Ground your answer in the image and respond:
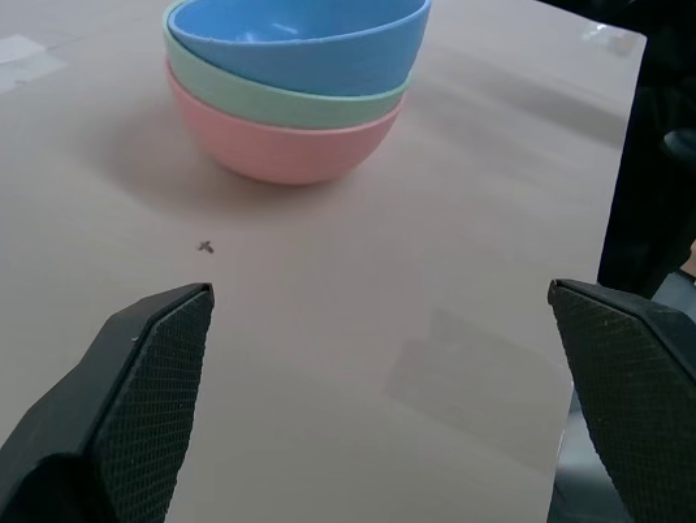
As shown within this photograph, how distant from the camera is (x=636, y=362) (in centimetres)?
7.5

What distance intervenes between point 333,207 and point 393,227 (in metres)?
0.035

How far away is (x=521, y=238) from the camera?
0.303 metres

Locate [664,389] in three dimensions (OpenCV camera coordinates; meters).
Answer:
(0.043, 0.017, 0.069)

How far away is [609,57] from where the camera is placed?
1.822 feet

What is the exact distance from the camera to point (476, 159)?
1.170 feet

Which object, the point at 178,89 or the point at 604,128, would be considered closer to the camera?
the point at 178,89

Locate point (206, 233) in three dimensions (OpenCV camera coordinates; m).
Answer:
(-0.072, -0.014, 0.259)

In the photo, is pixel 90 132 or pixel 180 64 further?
pixel 90 132

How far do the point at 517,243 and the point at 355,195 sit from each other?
0.320 feet

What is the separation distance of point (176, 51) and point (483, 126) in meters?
0.240

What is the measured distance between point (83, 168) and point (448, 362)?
0.721 ft

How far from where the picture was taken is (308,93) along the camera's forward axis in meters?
0.234

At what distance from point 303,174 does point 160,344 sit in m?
0.207

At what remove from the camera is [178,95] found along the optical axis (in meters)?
0.251

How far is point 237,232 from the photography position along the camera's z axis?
26.3 cm

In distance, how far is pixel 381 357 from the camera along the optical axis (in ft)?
0.742

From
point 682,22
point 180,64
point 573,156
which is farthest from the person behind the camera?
point 682,22

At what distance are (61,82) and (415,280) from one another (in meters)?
0.272

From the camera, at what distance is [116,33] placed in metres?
0.399

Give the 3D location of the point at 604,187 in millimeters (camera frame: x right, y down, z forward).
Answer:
(179, -52, 359)

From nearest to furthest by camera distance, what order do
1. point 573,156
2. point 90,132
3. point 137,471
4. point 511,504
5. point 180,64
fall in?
point 137,471
point 511,504
point 180,64
point 90,132
point 573,156
